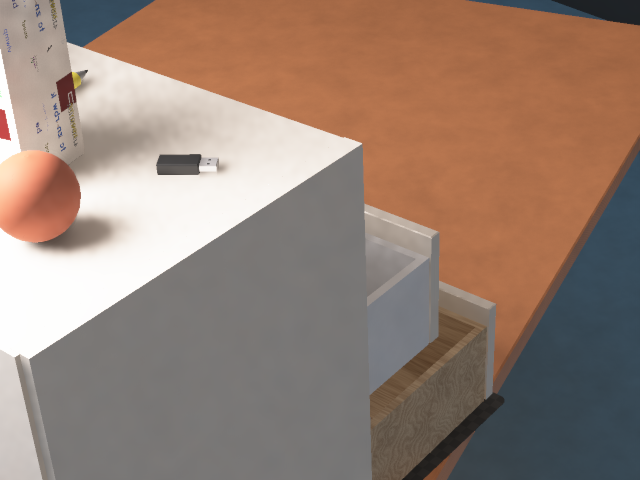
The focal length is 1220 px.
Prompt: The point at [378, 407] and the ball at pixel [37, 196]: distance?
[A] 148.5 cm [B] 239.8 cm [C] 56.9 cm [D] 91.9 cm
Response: [C] 56.9 cm

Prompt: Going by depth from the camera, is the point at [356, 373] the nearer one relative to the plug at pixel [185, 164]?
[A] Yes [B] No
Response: [B] No

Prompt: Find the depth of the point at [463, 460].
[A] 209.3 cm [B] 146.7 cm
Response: [A] 209.3 cm

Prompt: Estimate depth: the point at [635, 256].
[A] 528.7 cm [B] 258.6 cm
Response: [B] 258.6 cm

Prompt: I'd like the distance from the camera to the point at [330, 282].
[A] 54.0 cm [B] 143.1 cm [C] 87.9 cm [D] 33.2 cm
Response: [C] 87.9 cm

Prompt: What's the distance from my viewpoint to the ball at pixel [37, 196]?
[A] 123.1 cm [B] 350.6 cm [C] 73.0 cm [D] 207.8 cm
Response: [C] 73.0 cm

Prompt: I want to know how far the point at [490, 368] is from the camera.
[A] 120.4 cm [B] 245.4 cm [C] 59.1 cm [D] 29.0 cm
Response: [A] 120.4 cm

